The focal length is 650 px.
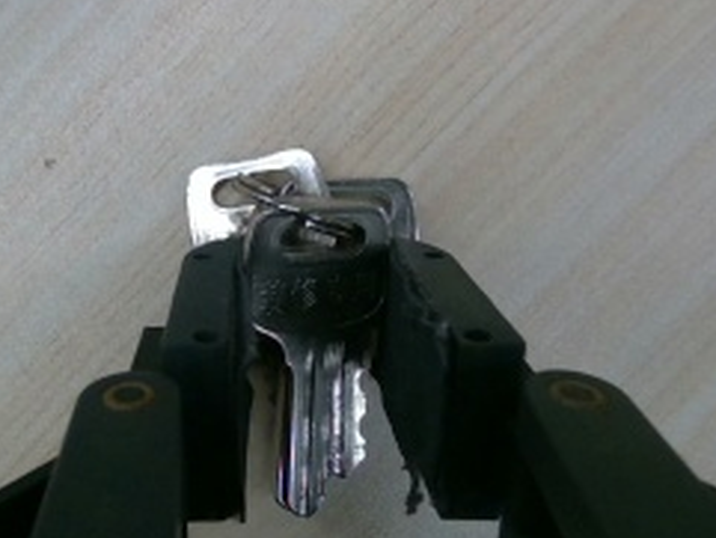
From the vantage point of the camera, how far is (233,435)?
7.1cm

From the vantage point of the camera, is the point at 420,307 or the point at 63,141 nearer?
the point at 420,307

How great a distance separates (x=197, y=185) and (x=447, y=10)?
5.2 centimetres

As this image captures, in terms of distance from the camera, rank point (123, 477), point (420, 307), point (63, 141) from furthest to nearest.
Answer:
point (63, 141)
point (420, 307)
point (123, 477)

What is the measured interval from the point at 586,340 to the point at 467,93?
4.9cm

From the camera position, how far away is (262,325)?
0.09m

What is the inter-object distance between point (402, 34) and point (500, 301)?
5.0 cm

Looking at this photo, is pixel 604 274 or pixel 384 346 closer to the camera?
pixel 384 346

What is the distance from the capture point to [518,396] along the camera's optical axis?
7.4 cm

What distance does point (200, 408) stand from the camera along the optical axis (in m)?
0.07

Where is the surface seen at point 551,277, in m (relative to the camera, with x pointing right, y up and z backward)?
(0.034, -0.001, -0.120)

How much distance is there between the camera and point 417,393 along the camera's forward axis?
82 millimetres

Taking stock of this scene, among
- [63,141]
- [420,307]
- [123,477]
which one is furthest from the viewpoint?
[63,141]

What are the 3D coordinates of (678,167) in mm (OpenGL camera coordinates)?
(55, 18, -122)

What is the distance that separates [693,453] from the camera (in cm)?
12.9

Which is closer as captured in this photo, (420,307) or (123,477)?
(123,477)

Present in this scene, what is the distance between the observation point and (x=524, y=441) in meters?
0.07

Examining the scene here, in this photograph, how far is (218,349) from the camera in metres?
0.07

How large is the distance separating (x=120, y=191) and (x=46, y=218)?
0.045ft

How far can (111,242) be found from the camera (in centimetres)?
10.7

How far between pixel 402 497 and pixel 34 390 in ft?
0.23

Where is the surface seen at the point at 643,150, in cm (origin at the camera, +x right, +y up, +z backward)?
(4.9, 2.1, -12.0)
